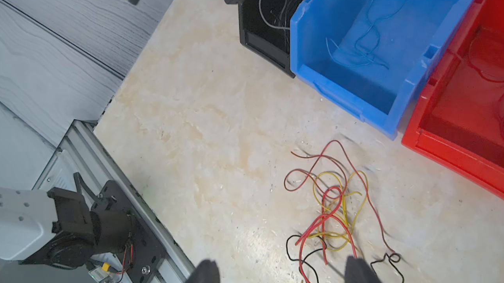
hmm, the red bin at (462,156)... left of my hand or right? Right.
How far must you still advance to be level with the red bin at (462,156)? 0.157 m.
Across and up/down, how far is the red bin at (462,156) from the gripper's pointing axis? 0.177 m right; 0.065 m down.
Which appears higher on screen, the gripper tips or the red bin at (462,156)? The red bin at (462,156).
